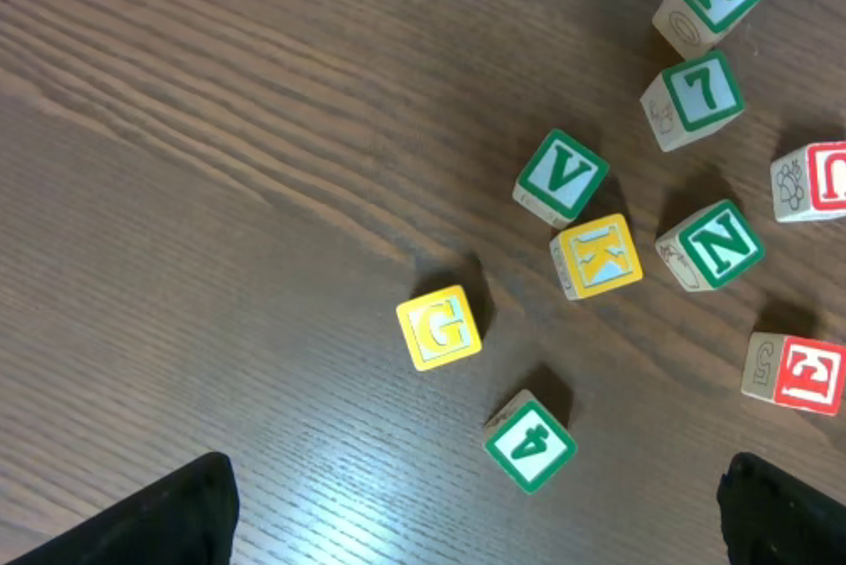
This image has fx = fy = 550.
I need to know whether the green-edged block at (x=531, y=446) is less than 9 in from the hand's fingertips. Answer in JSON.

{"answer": true}

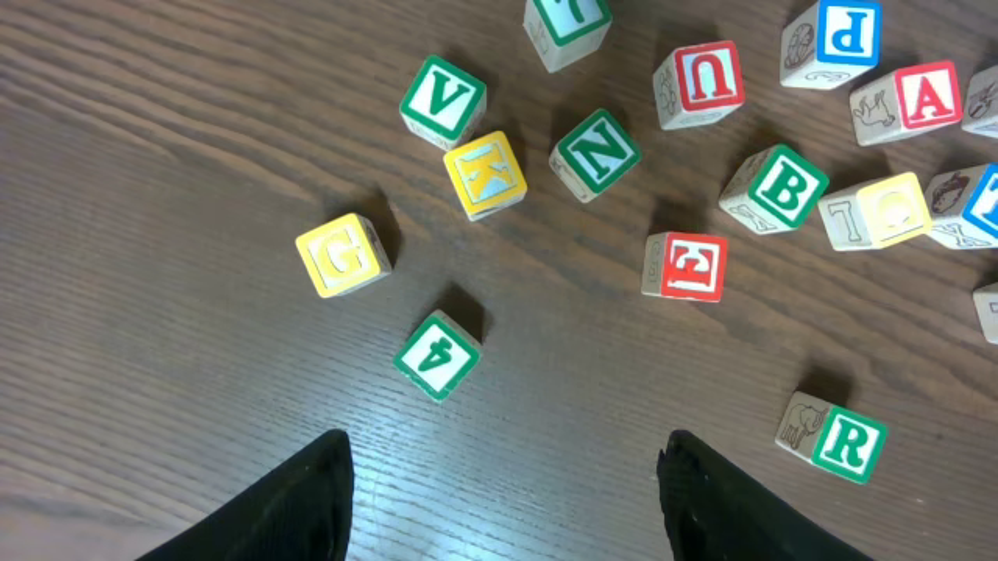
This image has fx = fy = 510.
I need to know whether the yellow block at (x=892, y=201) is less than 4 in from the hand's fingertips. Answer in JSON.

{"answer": false}

